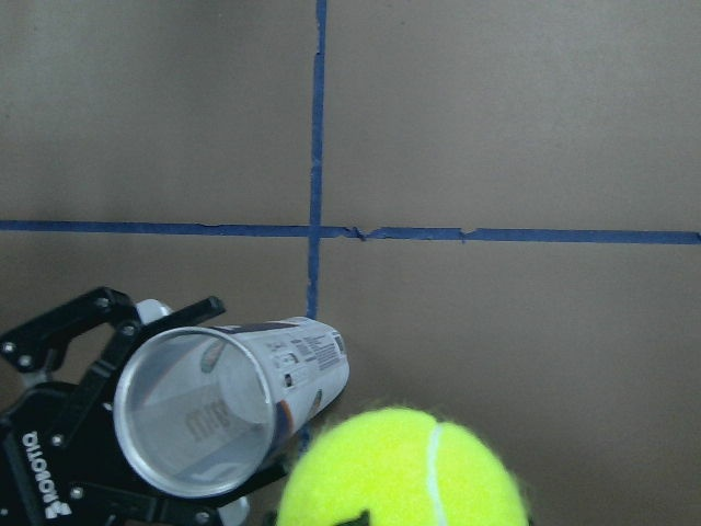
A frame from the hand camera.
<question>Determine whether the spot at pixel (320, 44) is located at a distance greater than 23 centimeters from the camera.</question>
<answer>Yes.</answer>
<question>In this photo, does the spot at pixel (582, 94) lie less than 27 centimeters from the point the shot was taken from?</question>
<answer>No.</answer>
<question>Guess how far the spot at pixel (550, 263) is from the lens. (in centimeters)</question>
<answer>40.7 centimeters.</answer>
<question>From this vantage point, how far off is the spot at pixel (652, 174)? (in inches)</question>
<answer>15.7 inches.</answer>
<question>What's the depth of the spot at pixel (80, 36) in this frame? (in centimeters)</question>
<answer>49.8 centimeters.</answer>
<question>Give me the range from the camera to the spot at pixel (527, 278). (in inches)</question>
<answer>16.1 inches.</answer>
